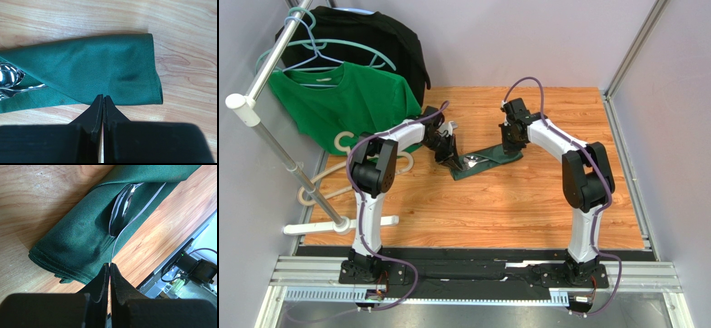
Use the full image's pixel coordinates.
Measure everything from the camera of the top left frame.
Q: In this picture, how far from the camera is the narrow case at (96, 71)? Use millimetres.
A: roughly 172 millimetres
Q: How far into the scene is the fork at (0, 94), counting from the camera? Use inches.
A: roughly 7.5 inches
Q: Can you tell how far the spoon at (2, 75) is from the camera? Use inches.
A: roughly 7.2 inches
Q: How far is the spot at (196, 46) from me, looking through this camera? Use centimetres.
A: roughly 16.0 centimetres
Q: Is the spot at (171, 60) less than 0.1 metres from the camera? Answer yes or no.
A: no
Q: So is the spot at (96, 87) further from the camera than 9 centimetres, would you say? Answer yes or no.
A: yes
